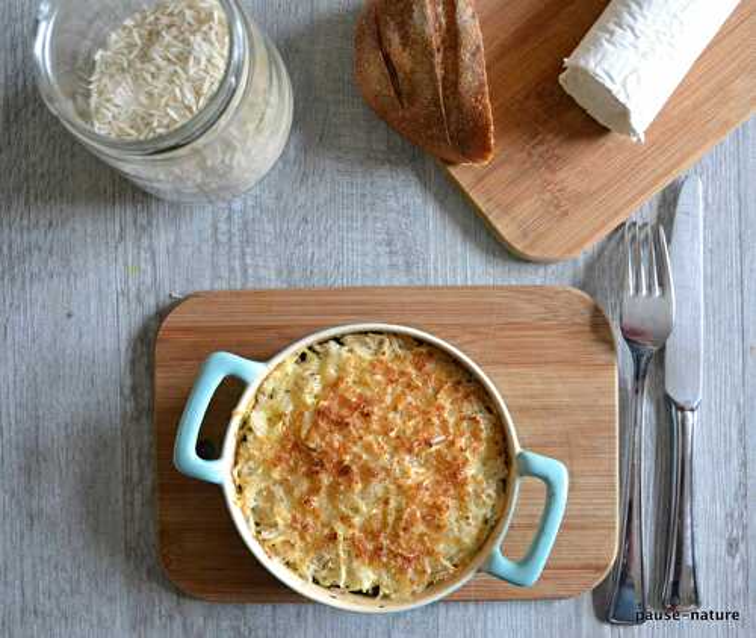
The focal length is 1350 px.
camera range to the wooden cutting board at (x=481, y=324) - 67.8cm
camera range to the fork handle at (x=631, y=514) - 68.1cm
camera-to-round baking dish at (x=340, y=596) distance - 62.6cm
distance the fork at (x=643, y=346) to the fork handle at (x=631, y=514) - 8.5cm
